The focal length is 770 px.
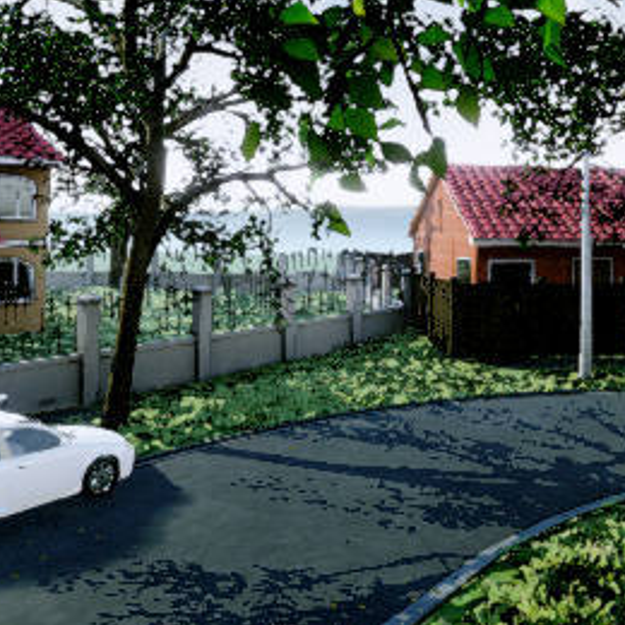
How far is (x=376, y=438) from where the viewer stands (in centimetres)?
1670

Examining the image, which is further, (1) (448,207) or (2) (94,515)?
(1) (448,207)

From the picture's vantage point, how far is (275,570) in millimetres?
10660

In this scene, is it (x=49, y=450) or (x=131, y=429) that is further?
(x=131, y=429)

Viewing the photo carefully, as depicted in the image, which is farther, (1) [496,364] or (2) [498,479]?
(1) [496,364]

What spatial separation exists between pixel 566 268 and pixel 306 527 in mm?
22306

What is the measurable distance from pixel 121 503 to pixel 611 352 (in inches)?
721

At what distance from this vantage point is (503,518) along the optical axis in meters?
12.5

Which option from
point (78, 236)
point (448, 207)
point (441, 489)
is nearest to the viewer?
point (441, 489)

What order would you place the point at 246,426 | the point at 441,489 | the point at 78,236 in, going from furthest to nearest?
the point at 78,236, the point at 246,426, the point at 441,489

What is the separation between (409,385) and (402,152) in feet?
60.7

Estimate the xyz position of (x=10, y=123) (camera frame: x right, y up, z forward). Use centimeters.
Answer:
(-1159, 742, 2932)

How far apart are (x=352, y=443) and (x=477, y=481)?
3.10 meters

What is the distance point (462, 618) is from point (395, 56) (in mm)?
8336

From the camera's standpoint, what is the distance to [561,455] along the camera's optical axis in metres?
15.6

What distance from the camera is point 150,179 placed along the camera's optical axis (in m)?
16.8

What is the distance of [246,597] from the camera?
32.7ft

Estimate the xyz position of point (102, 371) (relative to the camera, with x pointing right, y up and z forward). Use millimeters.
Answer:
(-5093, -1257, 19540)

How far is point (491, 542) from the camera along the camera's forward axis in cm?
1162

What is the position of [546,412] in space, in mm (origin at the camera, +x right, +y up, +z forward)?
(5692, -2258, 19041)

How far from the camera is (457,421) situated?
18096 mm

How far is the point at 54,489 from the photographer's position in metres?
12.6

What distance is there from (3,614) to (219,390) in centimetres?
1086
